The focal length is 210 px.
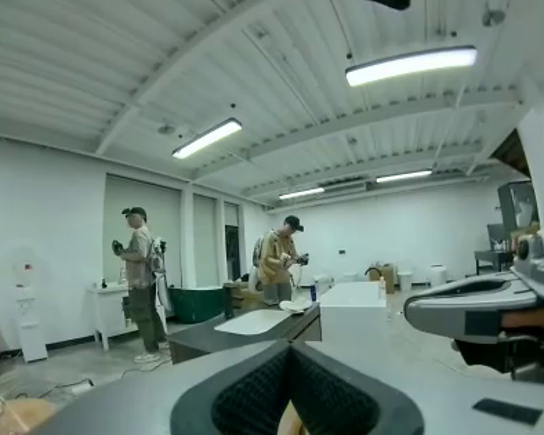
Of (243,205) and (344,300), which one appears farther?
(243,205)

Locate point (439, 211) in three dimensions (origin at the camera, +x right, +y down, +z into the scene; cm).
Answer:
(383.6, -21.6, 400.1)

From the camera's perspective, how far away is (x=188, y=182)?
13.889 ft

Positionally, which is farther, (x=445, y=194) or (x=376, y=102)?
(x=445, y=194)

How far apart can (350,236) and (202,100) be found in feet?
13.86

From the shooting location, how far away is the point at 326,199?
4.99 meters

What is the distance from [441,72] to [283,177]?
355.8 centimetres

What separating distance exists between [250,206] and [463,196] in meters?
5.27

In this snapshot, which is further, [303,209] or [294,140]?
[303,209]

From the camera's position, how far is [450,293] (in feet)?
0.46

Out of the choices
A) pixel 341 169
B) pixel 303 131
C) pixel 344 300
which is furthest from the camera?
pixel 341 169

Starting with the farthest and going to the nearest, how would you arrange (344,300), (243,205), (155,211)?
(243,205) > (155,211) > (344,300)

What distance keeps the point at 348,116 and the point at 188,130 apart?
6.661 ft

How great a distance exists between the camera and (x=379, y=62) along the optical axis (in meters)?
1.40

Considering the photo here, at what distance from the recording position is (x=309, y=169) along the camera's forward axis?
438.3 cm

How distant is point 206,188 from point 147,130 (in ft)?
7.01

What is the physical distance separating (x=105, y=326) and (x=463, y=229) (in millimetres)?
6734

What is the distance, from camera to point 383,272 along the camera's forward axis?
419.4cm

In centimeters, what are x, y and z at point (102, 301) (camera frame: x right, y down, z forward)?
(-213.8, 99.0, 211.0)

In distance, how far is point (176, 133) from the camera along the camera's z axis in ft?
9.14

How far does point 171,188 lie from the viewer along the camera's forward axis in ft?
13.00

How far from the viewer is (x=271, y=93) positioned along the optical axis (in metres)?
2.19

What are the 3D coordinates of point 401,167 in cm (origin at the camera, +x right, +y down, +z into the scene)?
(275.5, -113.2, 403.9)
